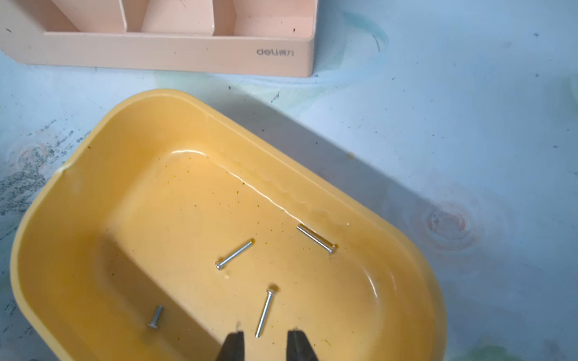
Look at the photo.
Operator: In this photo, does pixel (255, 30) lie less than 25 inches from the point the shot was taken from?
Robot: yep
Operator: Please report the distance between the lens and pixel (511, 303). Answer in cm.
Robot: 21.2 centimeters or so.
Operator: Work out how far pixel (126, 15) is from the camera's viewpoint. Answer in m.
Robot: Estimated at 0.227 meters.
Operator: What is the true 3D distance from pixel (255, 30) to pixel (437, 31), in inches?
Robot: Best guess: 6.9 inches.
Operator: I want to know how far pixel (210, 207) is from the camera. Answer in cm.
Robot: Depth: 23.1 centimeters.
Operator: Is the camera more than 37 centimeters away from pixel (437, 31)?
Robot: nope
